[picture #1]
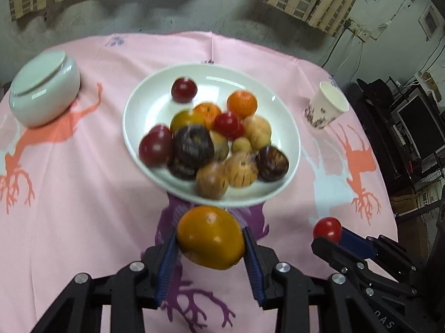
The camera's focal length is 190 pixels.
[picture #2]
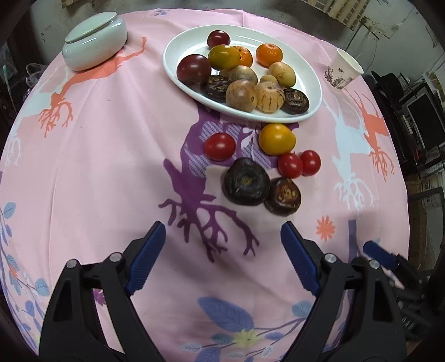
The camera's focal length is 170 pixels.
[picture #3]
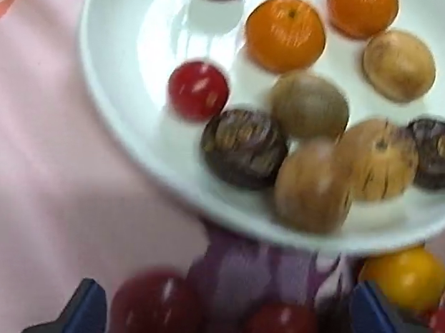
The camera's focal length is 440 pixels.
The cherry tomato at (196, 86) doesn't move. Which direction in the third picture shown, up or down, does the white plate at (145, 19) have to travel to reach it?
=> down
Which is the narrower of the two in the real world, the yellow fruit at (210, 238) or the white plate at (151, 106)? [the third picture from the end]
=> yellow fruit
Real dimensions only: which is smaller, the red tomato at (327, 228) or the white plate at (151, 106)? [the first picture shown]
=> red tomato
